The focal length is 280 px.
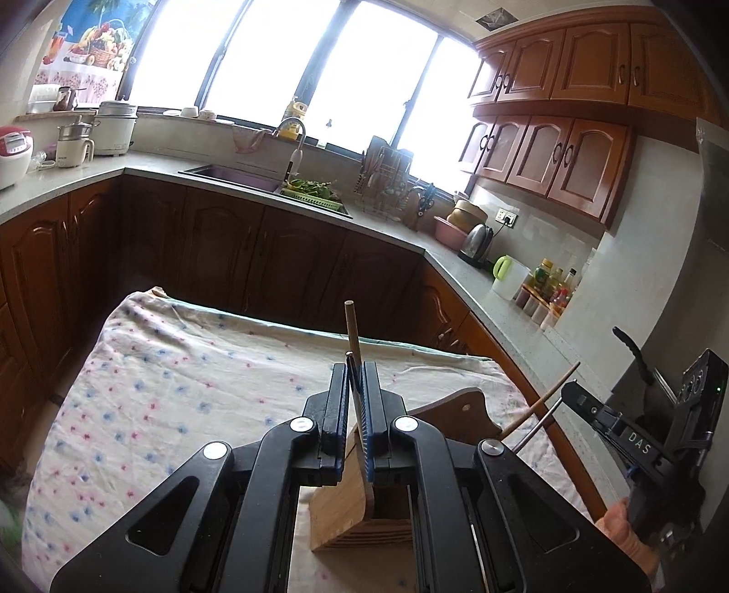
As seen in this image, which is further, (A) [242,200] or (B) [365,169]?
(B) [365,169]

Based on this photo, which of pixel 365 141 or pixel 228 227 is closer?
pixel 228 227

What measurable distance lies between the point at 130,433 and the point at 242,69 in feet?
6.494

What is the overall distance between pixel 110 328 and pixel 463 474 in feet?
1.440

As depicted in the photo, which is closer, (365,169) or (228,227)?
(228,227)

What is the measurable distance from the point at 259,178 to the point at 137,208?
0.675 m

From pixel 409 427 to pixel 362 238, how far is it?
1.125 meters

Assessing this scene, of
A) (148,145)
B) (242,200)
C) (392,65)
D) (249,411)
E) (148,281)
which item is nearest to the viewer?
(249,411)

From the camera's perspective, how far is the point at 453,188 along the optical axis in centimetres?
182.3

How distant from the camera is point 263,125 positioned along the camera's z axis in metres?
1.441

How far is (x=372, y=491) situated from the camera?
5.36 inches

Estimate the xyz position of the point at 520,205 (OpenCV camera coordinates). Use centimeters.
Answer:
(98.9, -54.6, 135.7)

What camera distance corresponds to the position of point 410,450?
72 mm

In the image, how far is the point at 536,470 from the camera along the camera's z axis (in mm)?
342

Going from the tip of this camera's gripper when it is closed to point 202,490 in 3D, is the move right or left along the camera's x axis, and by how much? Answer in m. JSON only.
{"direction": "left", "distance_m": 0.035}

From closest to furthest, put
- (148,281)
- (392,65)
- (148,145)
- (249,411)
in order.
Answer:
1. (249,411)
2. (148,281)
3. (148,145)
4. (392,65)

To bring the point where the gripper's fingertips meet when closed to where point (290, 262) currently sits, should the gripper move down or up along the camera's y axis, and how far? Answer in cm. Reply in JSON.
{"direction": "up", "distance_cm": 19.3}

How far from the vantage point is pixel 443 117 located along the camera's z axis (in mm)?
1568

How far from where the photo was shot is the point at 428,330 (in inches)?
41.47

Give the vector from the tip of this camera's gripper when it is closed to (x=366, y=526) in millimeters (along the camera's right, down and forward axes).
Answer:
(10, 105, 1)

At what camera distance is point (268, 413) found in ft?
1.002

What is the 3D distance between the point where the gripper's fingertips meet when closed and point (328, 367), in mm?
294

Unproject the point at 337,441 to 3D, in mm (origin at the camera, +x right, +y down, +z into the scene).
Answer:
(-4, 42, 75)

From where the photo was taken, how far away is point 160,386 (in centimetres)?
26.7

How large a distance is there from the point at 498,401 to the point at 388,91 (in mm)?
1838

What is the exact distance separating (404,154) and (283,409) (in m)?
1.433

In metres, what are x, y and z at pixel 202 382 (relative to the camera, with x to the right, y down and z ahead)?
(-0.183, 0.102, 0.302)
